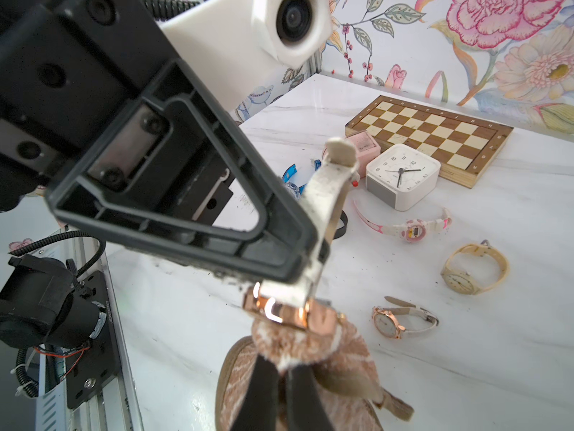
Prompt: What's the distance to the brown striped cloth at (x=301, y=346) from the camera position in inches? Answer in a sentence.
Response: I'd say 3.0 inches.

Prompt: What's the distance to the white alarm clock at (x=403, y=173) from the camera position in inches? Answer in a sentence.
Response: I'd say 15.2 inches.

Prompt: What's the distance to the pink clock at (x=366, y=145) from the camera position in inches? Answer in a sentence.
Response: I'd say 16.3 inches.

Prompt: What's the distance to point (x=502, y=100) from the camera position in inches? Answer in a sentence.
Response: I'd say 18.4 inches.

Prompt: What's the distance to point (x=50, y=41) from the camera position in inches? Answer in a sentence.
Response: I'd say 2.4 inches.

Prompt: What's the distance to point (x=537, y=160) from the camera position in inches? Answer in a sentence.
Response: I'd say 15.1 inches.

